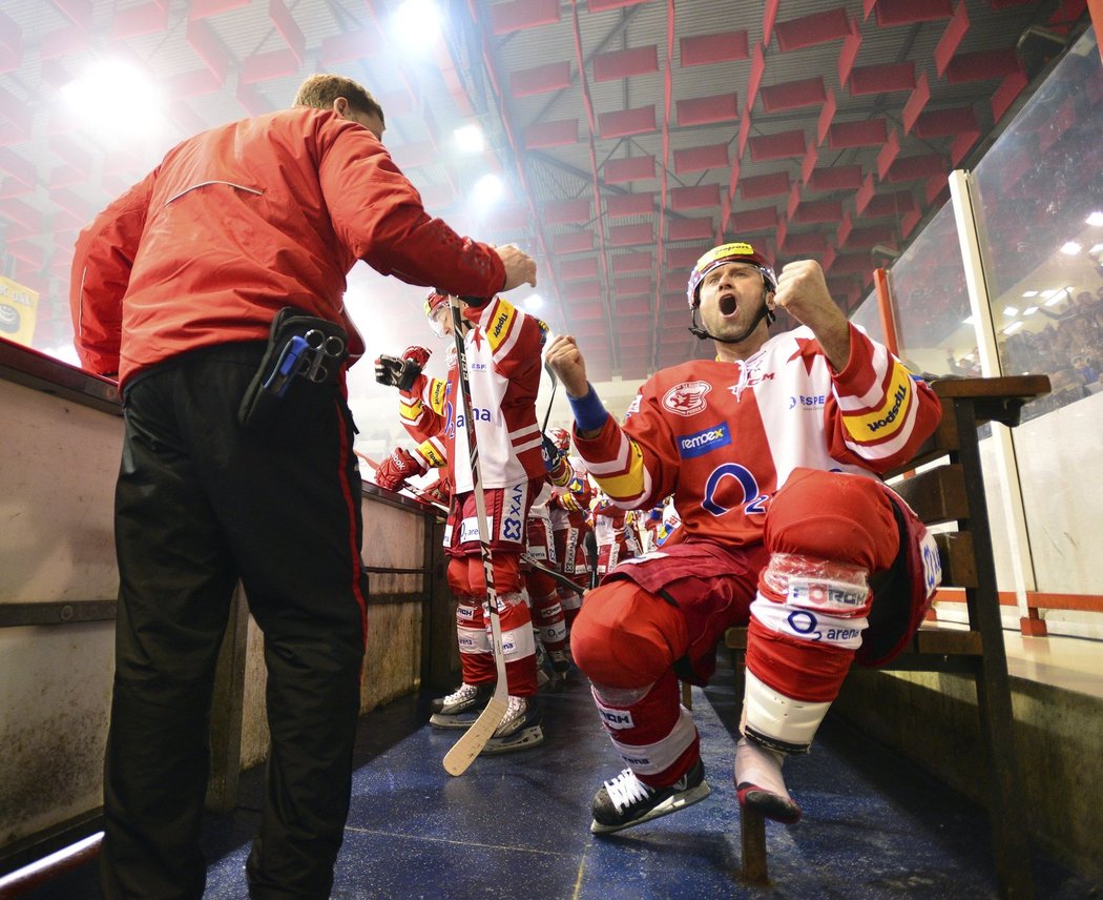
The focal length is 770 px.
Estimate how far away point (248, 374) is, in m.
1.42
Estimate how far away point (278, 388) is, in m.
1.36
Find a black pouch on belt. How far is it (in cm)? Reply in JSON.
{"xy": [293, 373], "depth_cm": 137.3}
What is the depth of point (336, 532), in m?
1.47
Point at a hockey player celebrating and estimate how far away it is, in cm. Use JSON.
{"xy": [750, 530], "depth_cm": 180.1}
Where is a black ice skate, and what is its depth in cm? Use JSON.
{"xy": [644, 799], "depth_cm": 180.3}
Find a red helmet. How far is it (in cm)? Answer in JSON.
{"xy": [728, 258], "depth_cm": 227.8}
